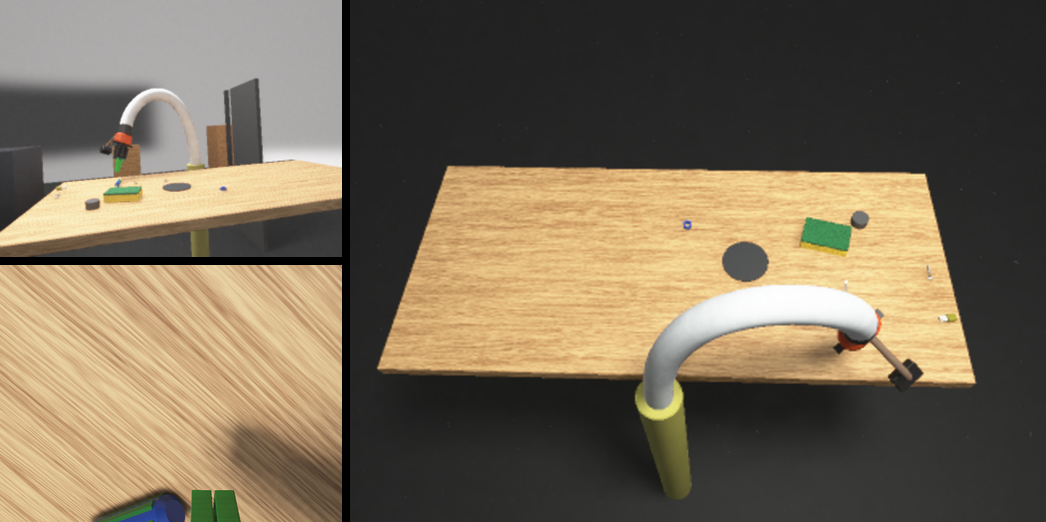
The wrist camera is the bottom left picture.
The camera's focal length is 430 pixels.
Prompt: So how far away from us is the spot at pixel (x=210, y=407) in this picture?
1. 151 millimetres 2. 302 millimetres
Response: 1.

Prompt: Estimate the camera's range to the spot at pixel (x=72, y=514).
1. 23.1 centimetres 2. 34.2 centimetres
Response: 1.

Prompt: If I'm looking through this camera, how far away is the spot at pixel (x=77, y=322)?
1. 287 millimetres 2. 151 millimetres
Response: 2.

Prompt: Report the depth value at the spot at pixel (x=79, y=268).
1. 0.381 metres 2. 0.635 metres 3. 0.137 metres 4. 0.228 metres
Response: 3.

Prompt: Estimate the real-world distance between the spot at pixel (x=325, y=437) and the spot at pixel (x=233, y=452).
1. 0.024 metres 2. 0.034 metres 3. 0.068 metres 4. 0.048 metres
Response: 2.

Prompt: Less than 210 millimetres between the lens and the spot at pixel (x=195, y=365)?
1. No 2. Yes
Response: 2.

